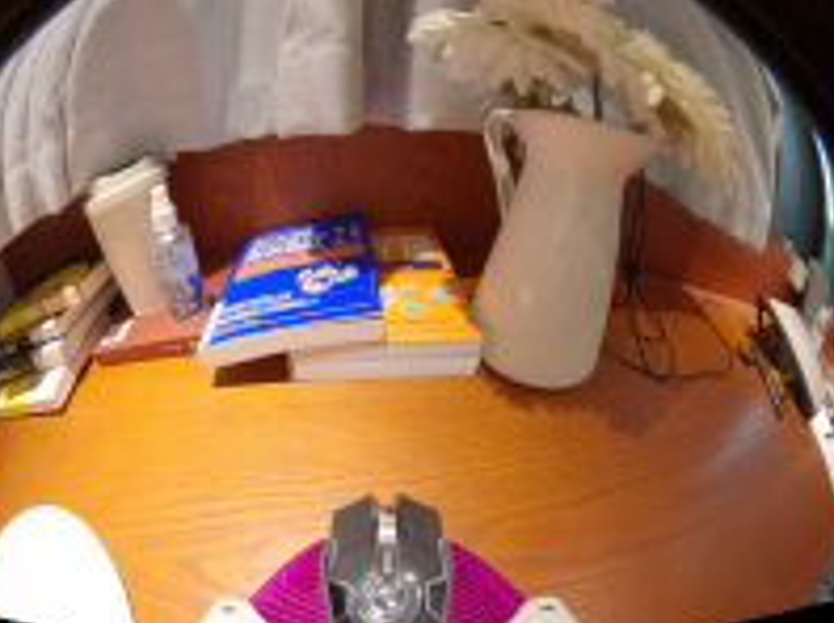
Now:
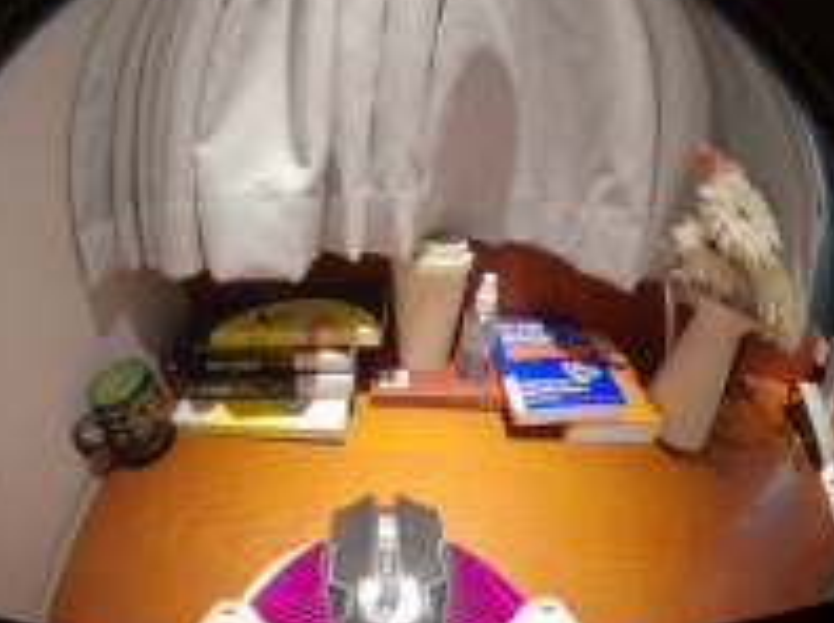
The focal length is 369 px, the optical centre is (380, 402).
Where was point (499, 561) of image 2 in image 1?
[136, 558]
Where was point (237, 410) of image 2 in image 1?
[10, 392]
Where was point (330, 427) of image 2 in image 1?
[47, 397]
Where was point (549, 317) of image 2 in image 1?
[332, 219]
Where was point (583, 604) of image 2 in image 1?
out of view
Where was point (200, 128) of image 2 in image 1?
out of view
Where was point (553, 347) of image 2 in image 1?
[307, 254]
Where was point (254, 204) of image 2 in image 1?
out of view
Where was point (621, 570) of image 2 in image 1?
hidden
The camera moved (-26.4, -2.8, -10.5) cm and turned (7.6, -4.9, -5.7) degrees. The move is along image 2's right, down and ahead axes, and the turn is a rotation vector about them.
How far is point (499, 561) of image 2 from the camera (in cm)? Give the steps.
Match in image 1: (136, 558)
Lens distortion: too large to triangulate
Depth ~ 29.4 cm
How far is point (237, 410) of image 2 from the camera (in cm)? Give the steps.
Match in image 1: (10, 392)
Lens distortion: too large to triangulate
Depth ~ 41.3 cm
